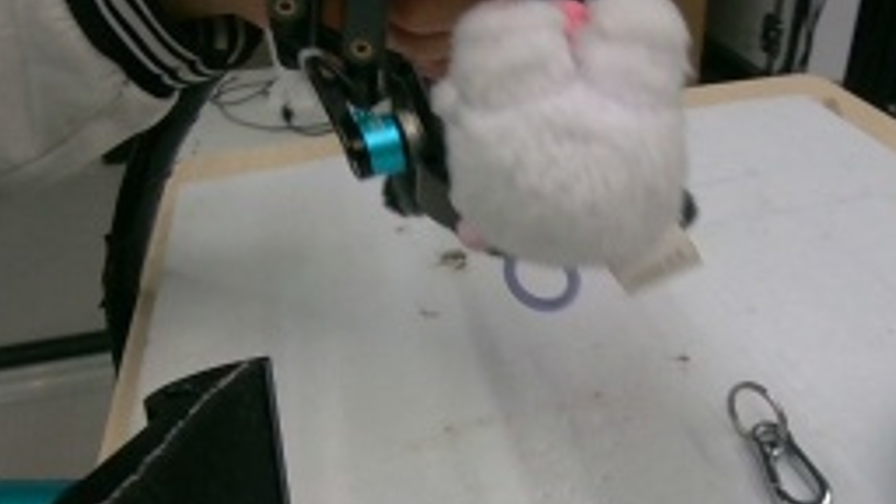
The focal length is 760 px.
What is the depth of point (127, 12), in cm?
26.7
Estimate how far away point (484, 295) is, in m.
0.42
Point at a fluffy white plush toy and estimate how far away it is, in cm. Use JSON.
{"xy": [561, 85], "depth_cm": 13.7}
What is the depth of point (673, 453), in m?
0.33
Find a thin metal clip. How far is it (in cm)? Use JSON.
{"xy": [771, 435], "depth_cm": 32.4}
